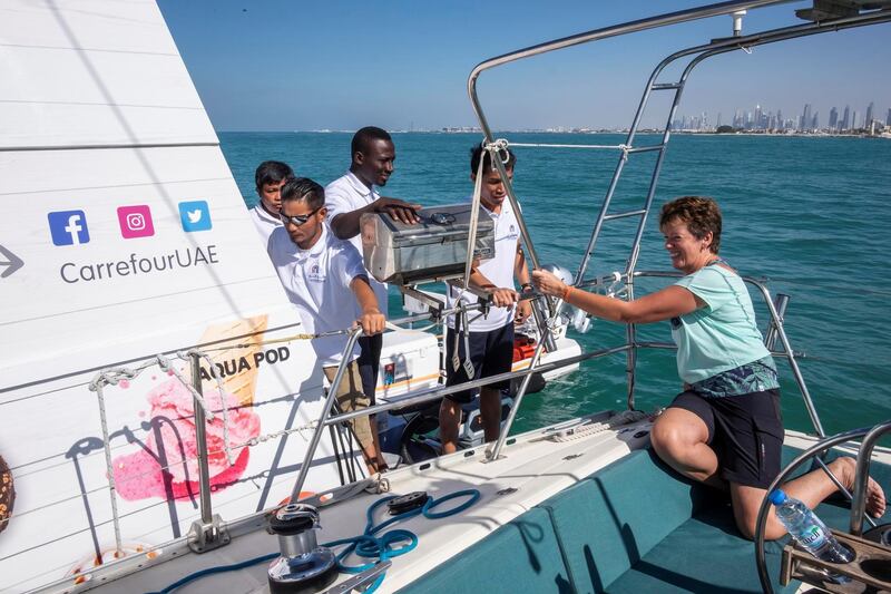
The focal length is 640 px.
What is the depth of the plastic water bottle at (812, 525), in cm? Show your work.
Endpoints: (772, 491), (841, 563)
Physical span ≈ 27.2 cm
Span in pixels = √((841 - 772)² + (563 - 491)²) = 100 px
Distance from the camera = focal length × physical span / span in pixels = 640 × 27.2 / 100 = 174.1 cm
